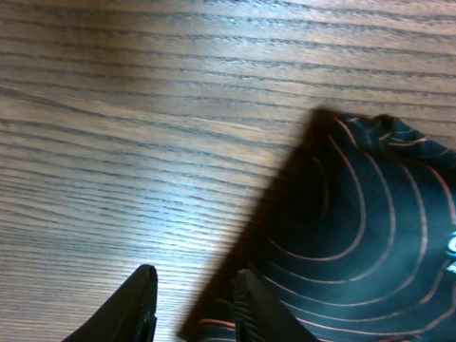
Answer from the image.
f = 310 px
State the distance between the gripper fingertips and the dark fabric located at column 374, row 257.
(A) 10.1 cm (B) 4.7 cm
(A)
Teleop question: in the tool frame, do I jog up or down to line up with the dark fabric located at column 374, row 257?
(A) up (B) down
(B)
